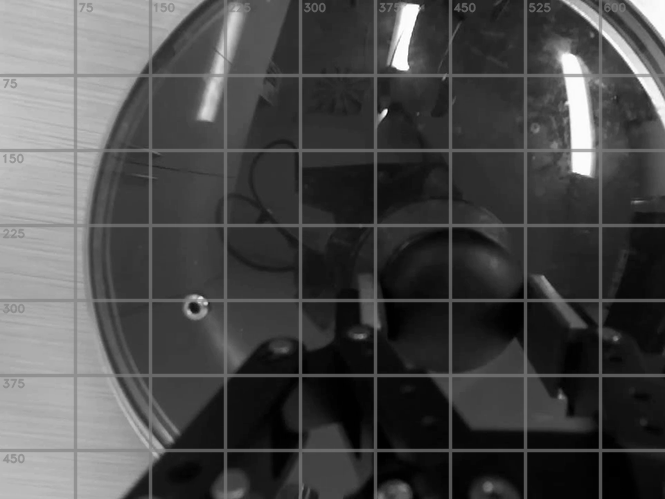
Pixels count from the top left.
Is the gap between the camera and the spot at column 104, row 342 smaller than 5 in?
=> No.
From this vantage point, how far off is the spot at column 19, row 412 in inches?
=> Close to 12.3 in.
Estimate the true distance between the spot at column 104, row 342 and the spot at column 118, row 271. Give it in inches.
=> About 1.2 in apart.
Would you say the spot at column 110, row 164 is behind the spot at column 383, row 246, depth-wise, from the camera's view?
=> Yes.
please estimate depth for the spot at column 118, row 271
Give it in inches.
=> Close to 8.1 in.
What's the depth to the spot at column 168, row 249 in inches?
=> Somewhere near 8.2 in.
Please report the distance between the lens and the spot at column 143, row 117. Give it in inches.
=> Its depth is about 7.7 in.
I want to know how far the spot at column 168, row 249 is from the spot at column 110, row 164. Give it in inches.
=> Close to 1.5 in.
